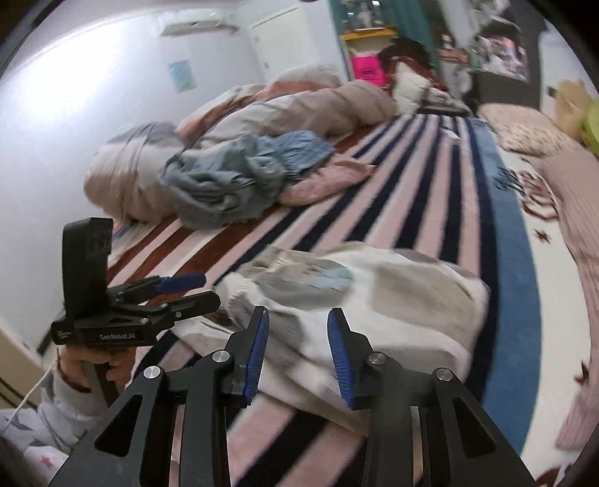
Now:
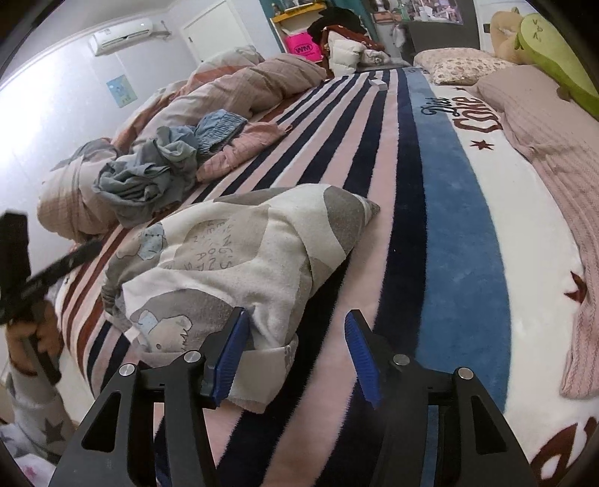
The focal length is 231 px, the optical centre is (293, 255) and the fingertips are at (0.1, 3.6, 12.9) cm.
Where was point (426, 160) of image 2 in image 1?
[501, 247]
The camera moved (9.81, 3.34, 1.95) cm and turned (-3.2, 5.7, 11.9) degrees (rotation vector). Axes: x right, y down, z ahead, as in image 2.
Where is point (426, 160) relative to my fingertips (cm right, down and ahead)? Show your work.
In image 1: (501, 247)
Lens distortion: large, but it mostly cancels out here
With the camera's turn undone = (501, 247) rotated by (3.2, -5.7, -11.9) degrees = (457, 198)
Parallax in y = 198 - 160 = 38 px
Pixels from centre = 198 - 255 = -57 px
Depth = (focal length * move down - pixels from centre * move ahead) / parallax = (231 * 3.34 - (-57) * 1.95) / 38 = (771.54 - (-111.15)) / 38 = 882.69 / 38 = 23.2 cm
Right of the camera: about 16.3 cm
Down from the camera: about -11.6 cm
Offset = (right, down, depth) - fingertips = (16.3, -11.6, 23.2) - (0.1, 3.6, 12.9) = (16.2, -15.2, 10.3) cm
Is that point where the fingertips would close? no
